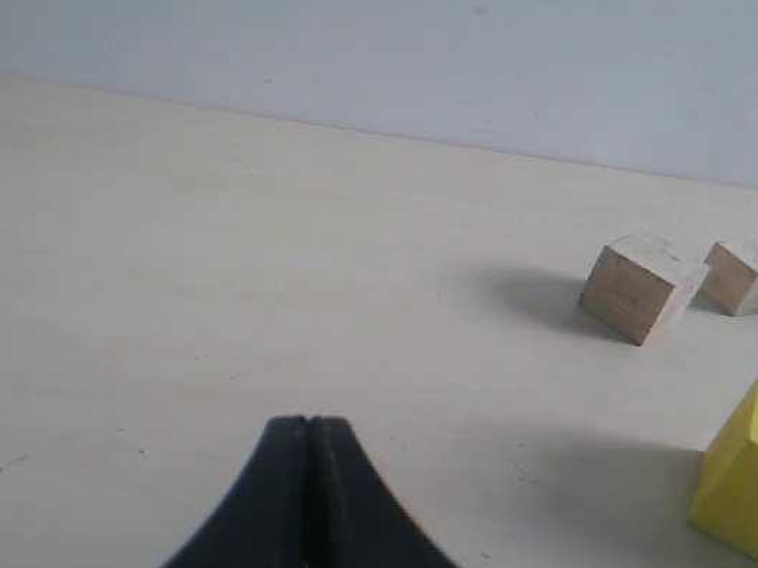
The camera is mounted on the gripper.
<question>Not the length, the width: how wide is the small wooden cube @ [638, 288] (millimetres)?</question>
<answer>Approximately 62 millimetres.</answer>
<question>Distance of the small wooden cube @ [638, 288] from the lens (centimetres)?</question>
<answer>It's roughly 44.7 centimetres from the lens.</answer>
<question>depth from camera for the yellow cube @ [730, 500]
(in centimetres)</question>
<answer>It's 32.7 centimetres away.</answer>
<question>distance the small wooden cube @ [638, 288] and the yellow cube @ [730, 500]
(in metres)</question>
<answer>It comes to 0.154 metres.</answer>
